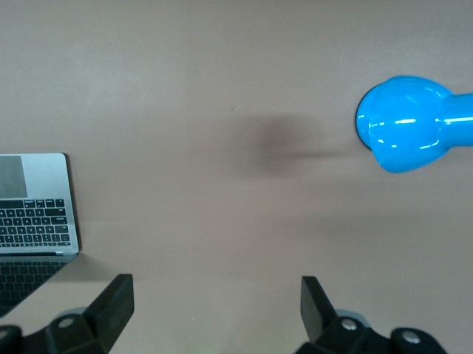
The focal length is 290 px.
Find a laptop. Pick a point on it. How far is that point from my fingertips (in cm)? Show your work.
Where the fingertips would meet: at (219, 282), depth ≈ 16.4 cm
Laptop: at (38, 228), depth ≈ 57.7 cm
Forward = object depth − fingertip depth = 57.7 − 16.4 = 41.3 cm
Right of the fingertips ≈ -39.6 cm
Down from the fingertips ≈ 4.3 cm
Distance = √(forward² + right² + down²) = √(41.3² + (-39.6)² + 4.3²) = 57.4 cm
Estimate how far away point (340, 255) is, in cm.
60.9
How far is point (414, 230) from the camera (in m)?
0.601
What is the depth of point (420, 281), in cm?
62.5
